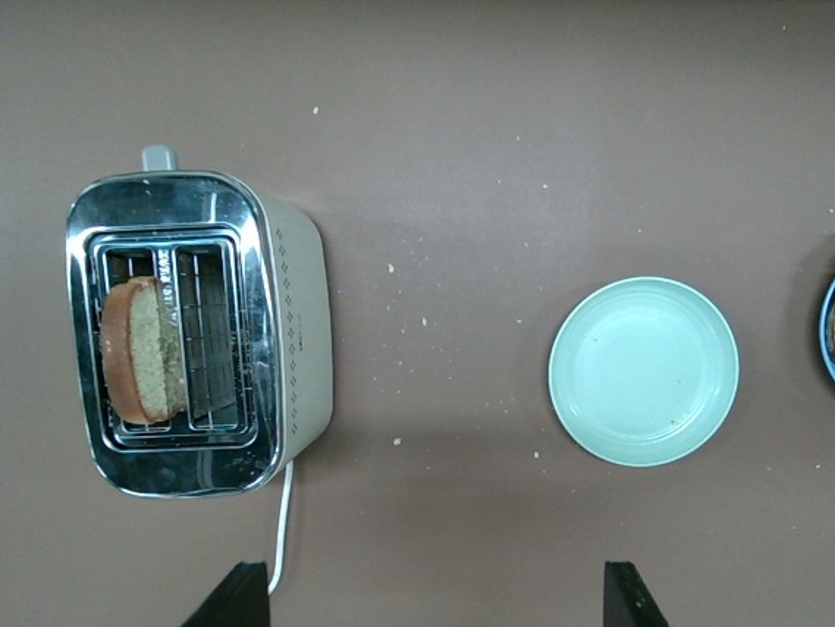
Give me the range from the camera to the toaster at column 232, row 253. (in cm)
41.4
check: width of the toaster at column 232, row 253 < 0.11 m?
nope
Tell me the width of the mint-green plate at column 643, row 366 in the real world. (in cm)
19.7
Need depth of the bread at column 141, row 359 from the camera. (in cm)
38.9
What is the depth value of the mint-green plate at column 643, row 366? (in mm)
601
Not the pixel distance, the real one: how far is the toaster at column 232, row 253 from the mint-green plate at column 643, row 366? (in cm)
41.1
